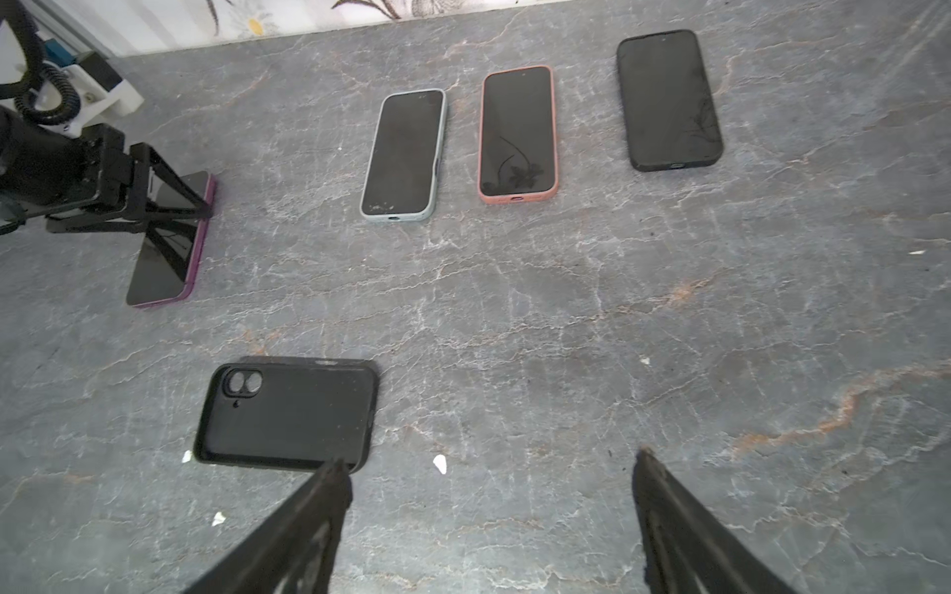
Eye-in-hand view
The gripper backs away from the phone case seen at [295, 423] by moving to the right.
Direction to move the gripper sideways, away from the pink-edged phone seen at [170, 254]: right.
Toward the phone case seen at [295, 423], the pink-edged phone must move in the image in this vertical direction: down.
